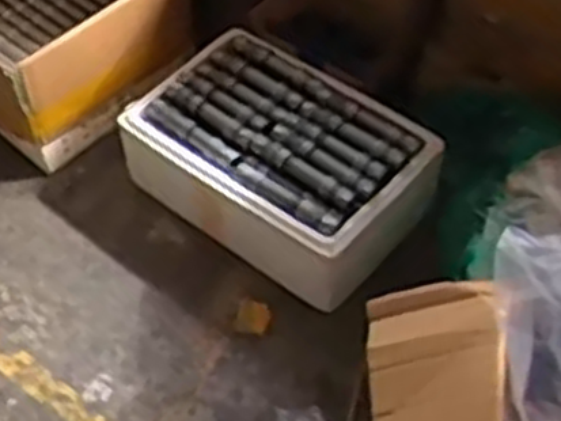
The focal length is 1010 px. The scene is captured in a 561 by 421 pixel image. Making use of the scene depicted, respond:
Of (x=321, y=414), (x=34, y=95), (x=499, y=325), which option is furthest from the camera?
(x=34, y=95)

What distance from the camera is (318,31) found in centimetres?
143.5

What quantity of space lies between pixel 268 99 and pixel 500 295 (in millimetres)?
478

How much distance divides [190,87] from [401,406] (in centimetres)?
56.8

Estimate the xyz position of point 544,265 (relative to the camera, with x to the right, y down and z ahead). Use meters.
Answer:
(0.218, 0.046, 0.855)

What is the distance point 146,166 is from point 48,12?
1.314 feet

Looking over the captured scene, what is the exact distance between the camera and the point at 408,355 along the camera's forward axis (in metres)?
1.03

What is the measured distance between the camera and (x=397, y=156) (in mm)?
1291

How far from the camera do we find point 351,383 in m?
1.29

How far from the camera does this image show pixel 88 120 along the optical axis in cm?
148.2

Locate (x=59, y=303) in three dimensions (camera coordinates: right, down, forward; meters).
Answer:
(-0.306, 0.129, 1.380)

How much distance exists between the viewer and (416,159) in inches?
50.63

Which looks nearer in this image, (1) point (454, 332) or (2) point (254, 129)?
(1) point (454, 332)

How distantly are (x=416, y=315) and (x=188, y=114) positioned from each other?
47.0 centimetres

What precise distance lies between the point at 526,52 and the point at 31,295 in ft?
2.40

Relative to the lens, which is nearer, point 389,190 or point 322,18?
point 389,190

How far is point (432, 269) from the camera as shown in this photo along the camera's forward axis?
1.26 meters

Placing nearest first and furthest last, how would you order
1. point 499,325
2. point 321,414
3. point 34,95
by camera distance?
point 499,325 < point 321,414 < point 34,95

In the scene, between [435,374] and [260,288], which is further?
[260,288]

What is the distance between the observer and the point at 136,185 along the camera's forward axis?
4.759 ft

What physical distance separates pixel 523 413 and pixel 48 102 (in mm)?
790

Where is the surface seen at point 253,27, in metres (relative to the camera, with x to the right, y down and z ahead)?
(-0.040, -0.268, 1.479)

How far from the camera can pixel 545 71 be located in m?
1.30
